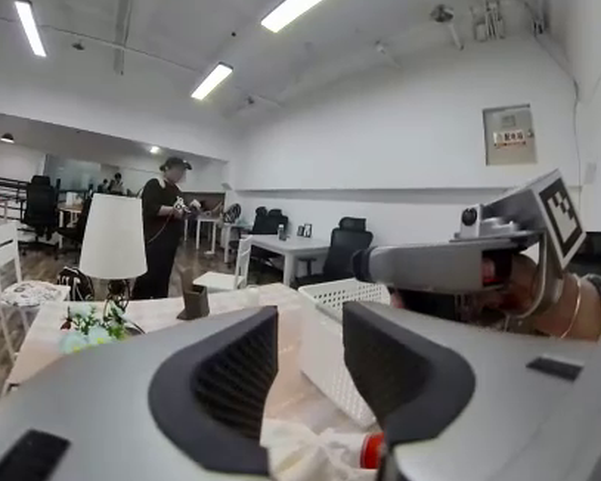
Find the distance between the spot at (214, 71) and the camera. Reply in plain English.
=> Estimated at 7.0ft.
What's the depth of the spot at (372, 96) in this frame? Reply in plain English.
=> Roughly 7.4ft.
Which has more distance from the camera: the spot at (232, 232) or the spot at (210, 77)? Reply in plain English.
=> The spot at (232, 232) is more distant.
checking depth order, the spot at (349, 247) or the spot at (275, 174) nearer the camera? Reply in plain English.
=> The closer one is the spot at (349, 247).
